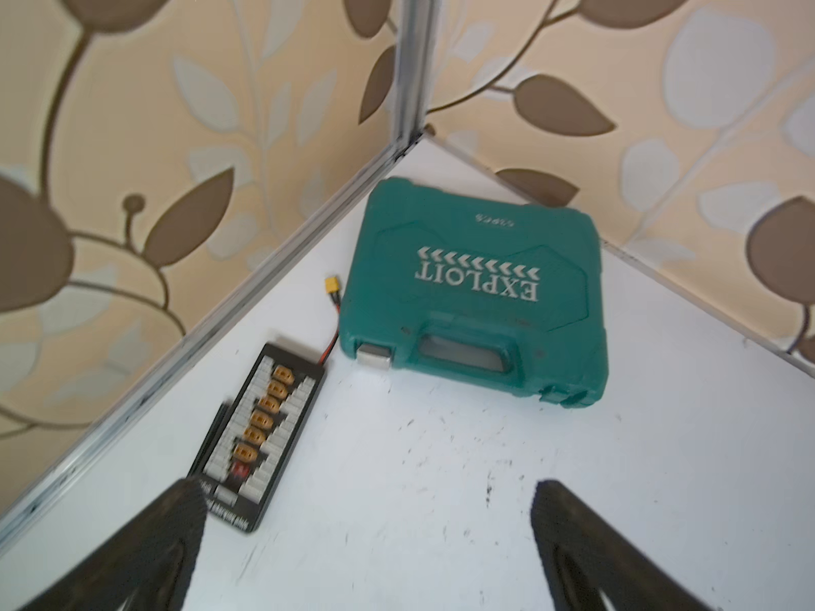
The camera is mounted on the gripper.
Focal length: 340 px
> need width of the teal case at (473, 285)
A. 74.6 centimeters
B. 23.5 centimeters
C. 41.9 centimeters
B
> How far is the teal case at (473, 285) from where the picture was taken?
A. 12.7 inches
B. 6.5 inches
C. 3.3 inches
A
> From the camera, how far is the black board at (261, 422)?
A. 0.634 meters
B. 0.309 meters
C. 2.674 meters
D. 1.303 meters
B
